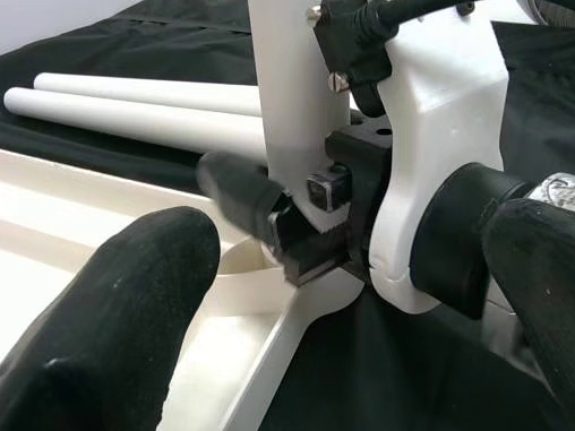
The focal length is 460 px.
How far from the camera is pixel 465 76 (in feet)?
0.427

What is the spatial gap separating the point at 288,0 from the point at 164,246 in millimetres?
101

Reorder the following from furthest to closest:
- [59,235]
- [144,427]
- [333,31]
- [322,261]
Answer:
[59,235], [322,261], [333,31], [144,427]

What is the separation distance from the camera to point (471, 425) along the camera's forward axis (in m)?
0.177

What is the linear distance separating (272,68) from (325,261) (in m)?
0.072

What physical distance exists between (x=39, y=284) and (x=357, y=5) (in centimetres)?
22.7

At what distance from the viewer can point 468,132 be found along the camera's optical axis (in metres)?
0.134

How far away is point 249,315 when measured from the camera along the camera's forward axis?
0.660 ft

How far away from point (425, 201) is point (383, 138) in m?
0.025

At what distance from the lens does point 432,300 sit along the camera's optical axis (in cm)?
15.9

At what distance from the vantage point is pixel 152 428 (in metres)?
0.071

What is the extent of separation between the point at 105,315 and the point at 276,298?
0.432ft

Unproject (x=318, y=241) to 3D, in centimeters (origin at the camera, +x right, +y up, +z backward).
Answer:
(1.2, -0.9, -17.1)

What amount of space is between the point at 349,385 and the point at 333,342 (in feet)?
0.070

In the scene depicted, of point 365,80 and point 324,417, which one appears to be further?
point 324,417

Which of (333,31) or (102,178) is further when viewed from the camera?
(102,178)

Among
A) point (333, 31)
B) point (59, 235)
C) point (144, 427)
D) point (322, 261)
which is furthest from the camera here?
point (59, 235)

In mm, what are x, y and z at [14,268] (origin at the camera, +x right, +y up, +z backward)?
(-155, -30, -269)

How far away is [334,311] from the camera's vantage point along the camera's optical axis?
0.714ft

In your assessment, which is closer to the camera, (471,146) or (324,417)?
(471,146)

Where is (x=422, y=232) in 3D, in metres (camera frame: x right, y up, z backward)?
(0.040, -0.005, -0.135)

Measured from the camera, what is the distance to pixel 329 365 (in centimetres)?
20.5

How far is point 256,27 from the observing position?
15.7cm
